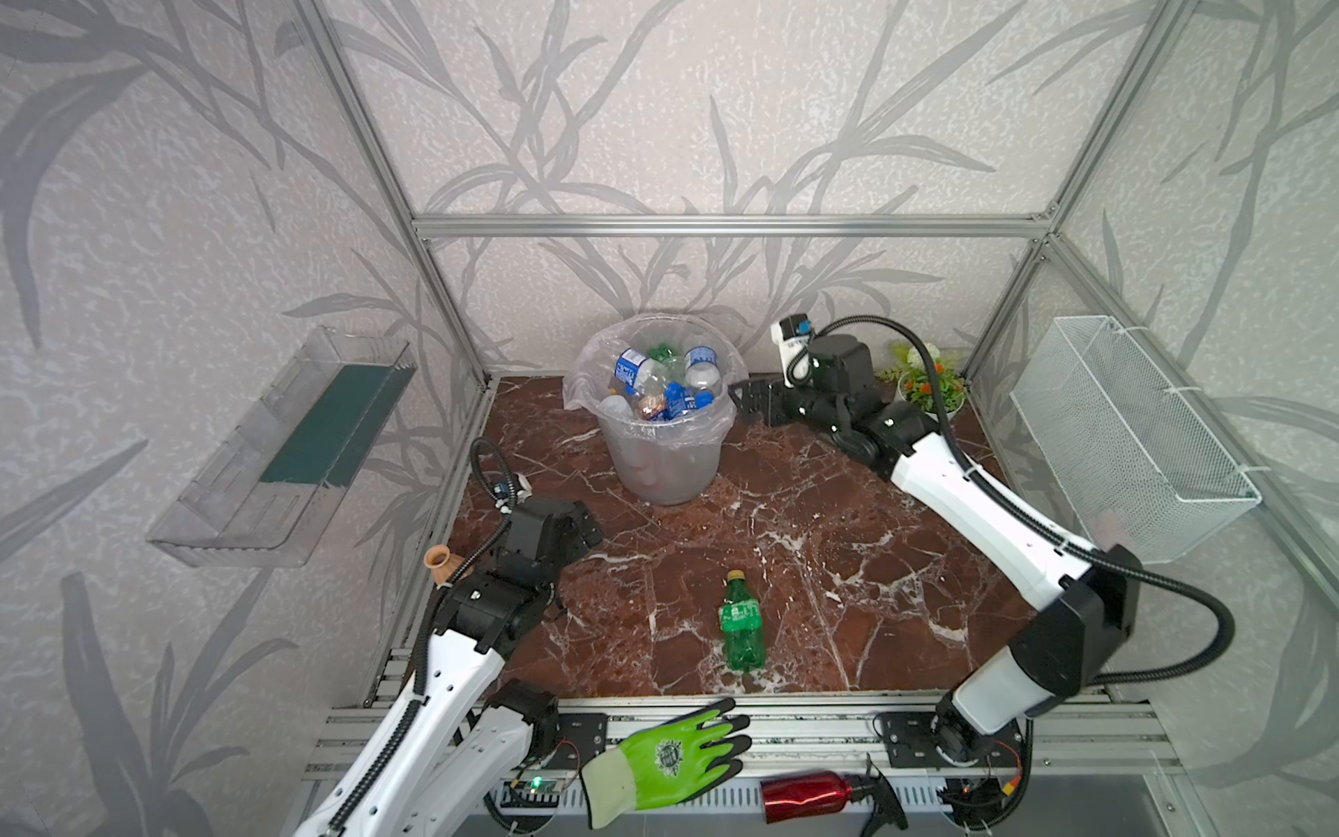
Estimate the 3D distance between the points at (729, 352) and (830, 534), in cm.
39.4
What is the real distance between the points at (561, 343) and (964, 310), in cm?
91.8
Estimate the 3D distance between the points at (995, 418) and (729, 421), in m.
0.745
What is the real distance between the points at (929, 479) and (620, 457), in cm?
53.3
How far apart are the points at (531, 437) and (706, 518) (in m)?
0.431
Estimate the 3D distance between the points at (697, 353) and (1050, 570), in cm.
57.5
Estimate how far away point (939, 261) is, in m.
1.051
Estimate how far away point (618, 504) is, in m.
1.010
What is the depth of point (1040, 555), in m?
0.452
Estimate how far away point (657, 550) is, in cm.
94.7
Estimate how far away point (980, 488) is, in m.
0.497
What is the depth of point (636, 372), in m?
0.847
